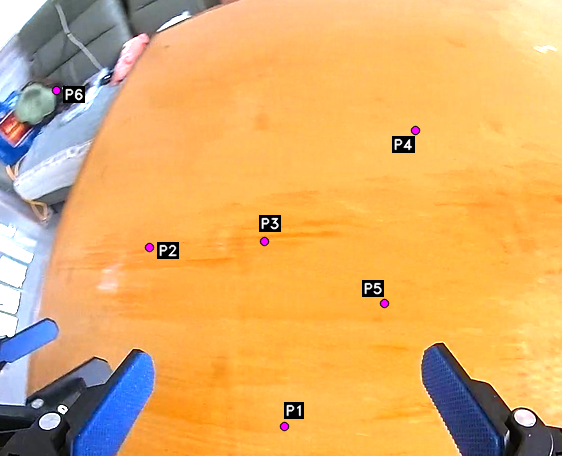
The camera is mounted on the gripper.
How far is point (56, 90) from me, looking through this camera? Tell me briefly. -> About 127.0 cm.
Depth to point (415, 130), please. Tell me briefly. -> Roughly 22.6 cm from the viewpoint.
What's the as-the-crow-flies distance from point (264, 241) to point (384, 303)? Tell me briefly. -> I get 9.5 cm.
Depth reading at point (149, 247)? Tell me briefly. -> Roughly 27.2 cm.
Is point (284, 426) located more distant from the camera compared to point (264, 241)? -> no
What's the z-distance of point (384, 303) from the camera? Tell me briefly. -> Around 18.3 cm.
